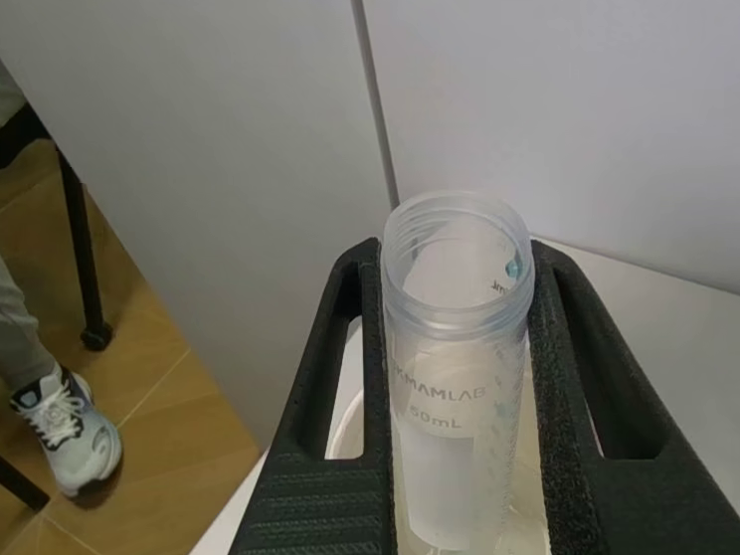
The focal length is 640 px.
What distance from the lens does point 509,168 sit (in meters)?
0.331

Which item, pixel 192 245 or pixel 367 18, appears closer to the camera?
pixel 367 18

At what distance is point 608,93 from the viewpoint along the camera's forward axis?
268 mm

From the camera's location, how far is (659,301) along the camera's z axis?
1.028 ft

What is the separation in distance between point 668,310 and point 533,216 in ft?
0.277

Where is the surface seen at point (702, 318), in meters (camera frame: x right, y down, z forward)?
(0.161, 0.020, 0.301)

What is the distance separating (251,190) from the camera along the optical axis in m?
0.511

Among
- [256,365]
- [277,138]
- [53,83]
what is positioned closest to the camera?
[277,138]

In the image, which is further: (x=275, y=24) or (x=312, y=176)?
(x=312, y=176)

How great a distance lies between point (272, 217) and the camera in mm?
522

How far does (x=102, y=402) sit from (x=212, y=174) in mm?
922

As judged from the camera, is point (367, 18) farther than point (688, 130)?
Yes

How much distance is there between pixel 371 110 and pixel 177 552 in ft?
3.088

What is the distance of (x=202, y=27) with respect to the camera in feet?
1.304

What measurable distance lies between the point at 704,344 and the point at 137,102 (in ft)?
1.446

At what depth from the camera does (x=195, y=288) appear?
2.506 feet

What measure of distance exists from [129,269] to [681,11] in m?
1.466

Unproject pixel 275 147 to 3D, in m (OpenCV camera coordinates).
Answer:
(-0.065, -0.089, 0.447)

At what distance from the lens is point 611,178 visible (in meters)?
0.299

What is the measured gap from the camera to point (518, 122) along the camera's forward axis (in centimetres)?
30.6

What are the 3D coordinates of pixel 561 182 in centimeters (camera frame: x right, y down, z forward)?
(9.6, -4.8, 31.8)

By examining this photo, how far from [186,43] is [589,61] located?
0.269 meters

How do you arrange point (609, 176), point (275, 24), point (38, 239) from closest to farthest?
1. point (609, 176)
2. point (275, 24)
3. point (38, 239)
